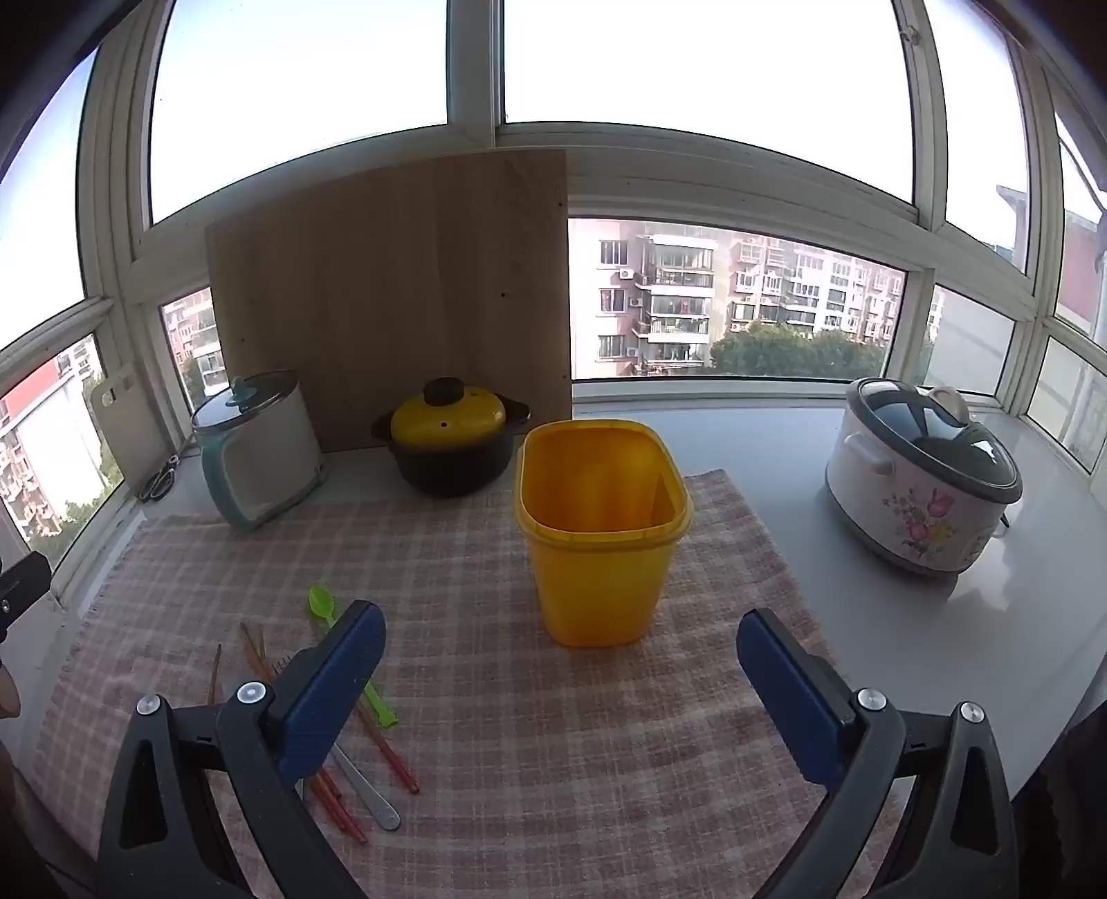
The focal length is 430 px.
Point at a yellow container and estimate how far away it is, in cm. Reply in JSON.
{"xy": [601, 497], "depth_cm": 39.8}
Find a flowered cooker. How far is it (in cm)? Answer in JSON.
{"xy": [924, 482], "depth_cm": 30.6}
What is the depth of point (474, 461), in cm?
47.7
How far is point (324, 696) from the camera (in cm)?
7.1
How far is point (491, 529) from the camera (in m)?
0.458
